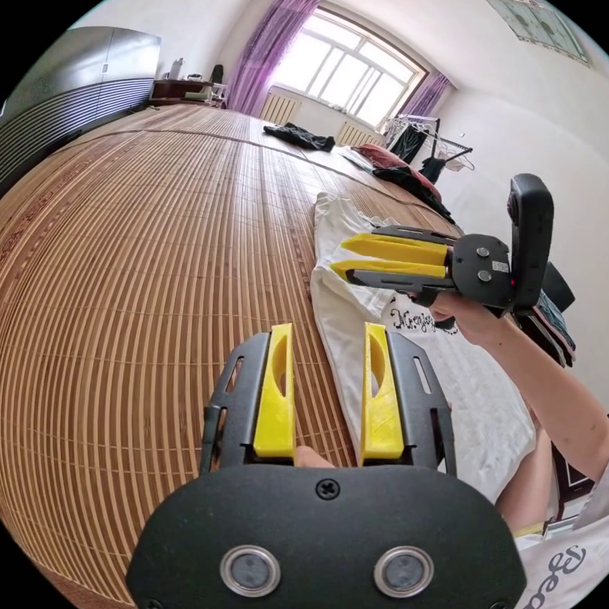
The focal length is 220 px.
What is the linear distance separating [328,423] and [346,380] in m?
0.09

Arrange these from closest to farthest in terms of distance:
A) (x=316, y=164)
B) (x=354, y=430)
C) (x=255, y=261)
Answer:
(x=354, y=430), (x=255, y=261), (x=316, y=164)

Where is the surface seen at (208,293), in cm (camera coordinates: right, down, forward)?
(-19.2, -2.5, 41.6)

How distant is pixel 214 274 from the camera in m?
0.45

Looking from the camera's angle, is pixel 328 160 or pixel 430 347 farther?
pixel 328 160

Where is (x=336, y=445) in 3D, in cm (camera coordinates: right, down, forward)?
(5.0, 23.6, 31.4)

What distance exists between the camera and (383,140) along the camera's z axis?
5066mm

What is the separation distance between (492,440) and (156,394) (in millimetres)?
868

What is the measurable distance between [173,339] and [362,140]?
7036mm

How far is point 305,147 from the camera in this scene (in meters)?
1.52

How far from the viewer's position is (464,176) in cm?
364.7

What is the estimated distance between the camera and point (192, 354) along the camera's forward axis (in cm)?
33.0

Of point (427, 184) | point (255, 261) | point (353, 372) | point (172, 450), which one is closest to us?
point (172, 450)

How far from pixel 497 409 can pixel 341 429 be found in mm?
666

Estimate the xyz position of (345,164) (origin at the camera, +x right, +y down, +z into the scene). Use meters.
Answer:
(0.328, -1.230, 1.668)

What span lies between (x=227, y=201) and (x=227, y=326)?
0.47 m

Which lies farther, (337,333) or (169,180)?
(169,180)

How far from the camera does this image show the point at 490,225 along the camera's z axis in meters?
3.27

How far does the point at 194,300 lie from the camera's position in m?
0.39

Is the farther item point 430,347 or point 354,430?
point 430,347

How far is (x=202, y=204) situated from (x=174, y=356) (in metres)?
0.48

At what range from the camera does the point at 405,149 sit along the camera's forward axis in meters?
3.79

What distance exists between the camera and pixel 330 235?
716 millimetres
